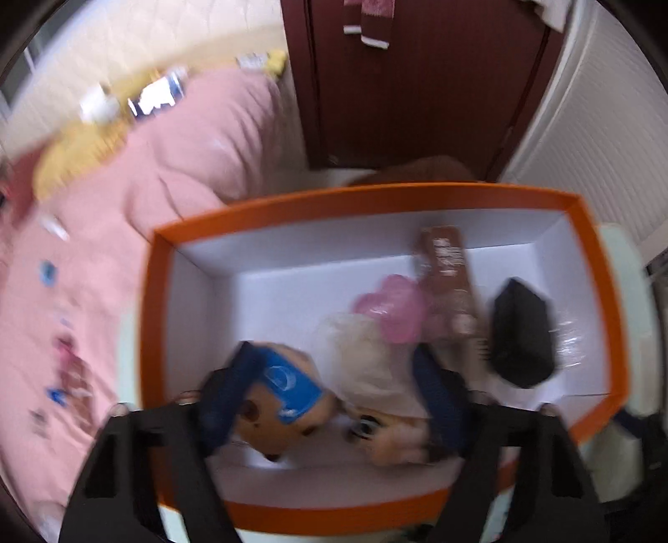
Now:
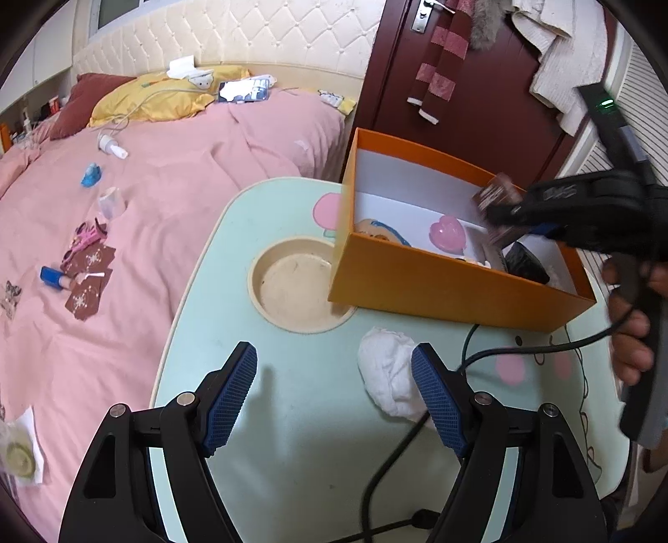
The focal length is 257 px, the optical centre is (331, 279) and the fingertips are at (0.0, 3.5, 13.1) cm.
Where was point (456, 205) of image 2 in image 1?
[394, 240]
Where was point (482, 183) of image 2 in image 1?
[417, 205]
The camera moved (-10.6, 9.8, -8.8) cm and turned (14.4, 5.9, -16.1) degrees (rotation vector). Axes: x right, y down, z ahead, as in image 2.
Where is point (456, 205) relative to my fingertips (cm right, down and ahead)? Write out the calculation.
Match in image 1: (394, 240)
Lens distortion: too large to triangulate
Estimated depth ≈ 22.8 cm
Right of the camera ≈ 12.5 cm
Down from the camera ≈ -7.4 cm
From the fingertips = (right, down, depth) − fingertips = (12.5, -7.4, 22.8) − (0.0, 3.5, 13.1) = (12.5, -10.9, 9.7) cm
Between the fingers? no
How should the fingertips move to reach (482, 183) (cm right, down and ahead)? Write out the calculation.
Match in image 1: (417, 205)
Lens distortion: too large to triangulate
Estimated depth ≈ 20.3 cm
Right of the camera ≈ 14.5 cm
Down from the camera ≈ -9.2 cm
From the fingertips = (right, down, depth) − fingertips = (14.5, -9.2, 20.3) − (0.0, 3.5, 13.1) = (14.5, -12.7, 7.2) cm
Between the fingers? no
